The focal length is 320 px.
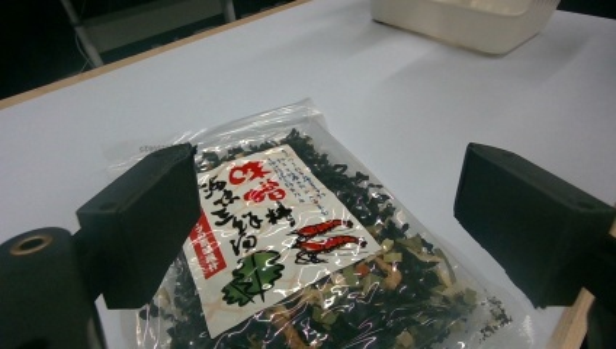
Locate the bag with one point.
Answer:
[291,240]

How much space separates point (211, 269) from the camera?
0.574 ft

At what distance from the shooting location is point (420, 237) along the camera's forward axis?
193 millimetres

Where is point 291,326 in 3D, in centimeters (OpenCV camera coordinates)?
(-0.8, 7.2, 14.9)

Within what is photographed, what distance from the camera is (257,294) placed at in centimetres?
15.9

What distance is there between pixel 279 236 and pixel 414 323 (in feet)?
0.279

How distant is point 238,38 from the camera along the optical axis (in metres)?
0.472

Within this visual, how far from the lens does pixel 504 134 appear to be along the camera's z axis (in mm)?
284

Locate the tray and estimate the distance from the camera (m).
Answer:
(465, 22), 0.384 m

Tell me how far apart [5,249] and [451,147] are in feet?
0.932

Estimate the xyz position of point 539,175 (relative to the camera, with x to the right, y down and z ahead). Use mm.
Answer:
(57, 0, 77)

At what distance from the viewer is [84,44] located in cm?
141.5

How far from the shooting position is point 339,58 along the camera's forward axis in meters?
0.407

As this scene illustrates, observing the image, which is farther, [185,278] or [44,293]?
[185,278]

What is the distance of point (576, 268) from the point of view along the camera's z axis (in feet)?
0.225

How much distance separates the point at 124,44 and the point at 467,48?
1.715 meters

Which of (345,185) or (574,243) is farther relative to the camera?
(345,185)

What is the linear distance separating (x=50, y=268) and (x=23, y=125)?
376 millimetres
